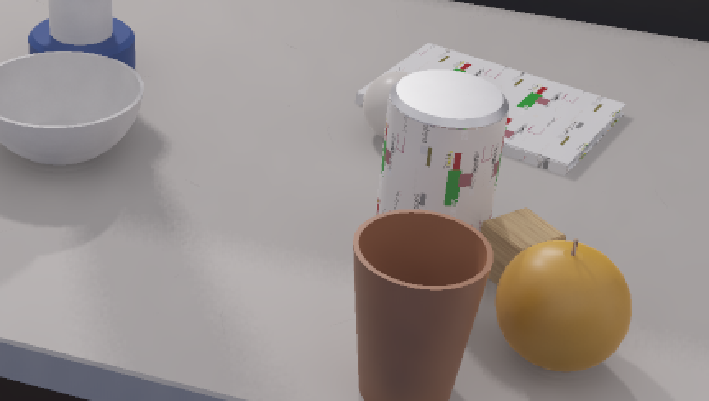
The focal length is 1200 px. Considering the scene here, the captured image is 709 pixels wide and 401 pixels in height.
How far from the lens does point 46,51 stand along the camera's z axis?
3.034ft

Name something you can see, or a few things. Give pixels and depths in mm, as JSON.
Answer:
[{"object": "cup", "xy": [416, 318], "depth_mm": 610}, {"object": "bowl", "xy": [59, 102], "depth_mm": 894}, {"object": "can", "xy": [442, 145], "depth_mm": 725}]

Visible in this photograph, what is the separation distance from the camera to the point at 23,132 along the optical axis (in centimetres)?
79.6

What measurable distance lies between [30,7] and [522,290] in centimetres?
60.0

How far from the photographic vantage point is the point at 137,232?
783mm

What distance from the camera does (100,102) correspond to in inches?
35.13

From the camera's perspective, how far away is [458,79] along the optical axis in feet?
2.507

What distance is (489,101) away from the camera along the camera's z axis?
2.435 ft

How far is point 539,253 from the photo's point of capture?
0.684m

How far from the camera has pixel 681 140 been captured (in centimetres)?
95.5

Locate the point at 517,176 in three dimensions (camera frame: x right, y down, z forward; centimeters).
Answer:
(11.9, -1.8, 88.6)

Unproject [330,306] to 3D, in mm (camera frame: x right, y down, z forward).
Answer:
(-15, 64, 735)

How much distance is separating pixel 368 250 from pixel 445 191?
0.109m
